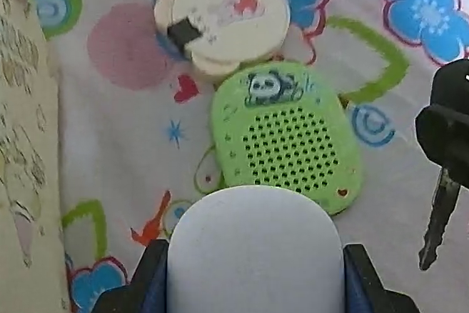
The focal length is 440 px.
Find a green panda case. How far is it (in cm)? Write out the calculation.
Pixel: (281, 127)
Opposite edges: (212, 111), (359, 151)
Size in the image = √((359 − 212)² + (151 − 111)²) = 152 px
Real size ≈ 8.2 cm
Depth = focal length × real size ÷ size in the image = 440 × 8.2 ÷ 152 = 23.7 cm
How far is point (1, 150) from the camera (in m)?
0.14
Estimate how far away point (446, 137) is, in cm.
12.4
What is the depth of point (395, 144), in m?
0.24
